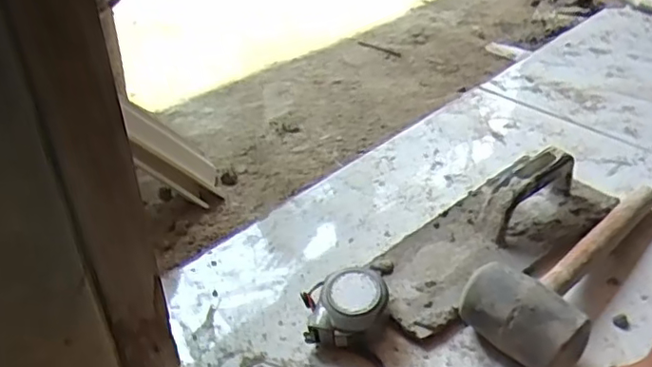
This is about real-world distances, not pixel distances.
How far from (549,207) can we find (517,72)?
35.7 centimetres

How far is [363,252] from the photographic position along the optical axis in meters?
0.60

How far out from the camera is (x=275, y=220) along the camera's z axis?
0.64 meters

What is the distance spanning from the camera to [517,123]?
811mm

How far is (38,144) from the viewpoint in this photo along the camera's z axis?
0.30 metres

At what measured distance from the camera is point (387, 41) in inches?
48.82

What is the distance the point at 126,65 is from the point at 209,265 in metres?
1.04

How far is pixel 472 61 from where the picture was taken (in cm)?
115.6

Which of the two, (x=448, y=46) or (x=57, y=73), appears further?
(x=448, y=46)

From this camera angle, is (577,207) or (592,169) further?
(592,169)

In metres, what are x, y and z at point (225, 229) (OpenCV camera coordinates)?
(-0.121, 0.056, 0.724)

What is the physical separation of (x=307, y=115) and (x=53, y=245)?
0.67m

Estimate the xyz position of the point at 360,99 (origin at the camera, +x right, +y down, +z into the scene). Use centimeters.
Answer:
(5.9, -14.4, 102.7)

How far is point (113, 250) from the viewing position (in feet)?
1.18

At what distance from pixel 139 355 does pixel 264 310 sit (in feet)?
0.45

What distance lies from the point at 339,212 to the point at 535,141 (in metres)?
0.30

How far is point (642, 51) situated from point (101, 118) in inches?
38.60

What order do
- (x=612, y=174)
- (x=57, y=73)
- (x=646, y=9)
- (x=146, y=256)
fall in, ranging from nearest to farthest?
(x=57, y=73) < (x=146, y=256) < (x=612, y=174) < (x=646, y=9)

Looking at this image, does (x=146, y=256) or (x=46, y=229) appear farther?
(x=146, y=256)

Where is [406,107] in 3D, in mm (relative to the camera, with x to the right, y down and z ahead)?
(133, -125, 991)

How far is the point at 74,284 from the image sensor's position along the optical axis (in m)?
0.35

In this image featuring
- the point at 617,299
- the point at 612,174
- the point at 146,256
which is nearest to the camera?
the point at 146,256

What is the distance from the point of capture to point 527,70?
0.94m
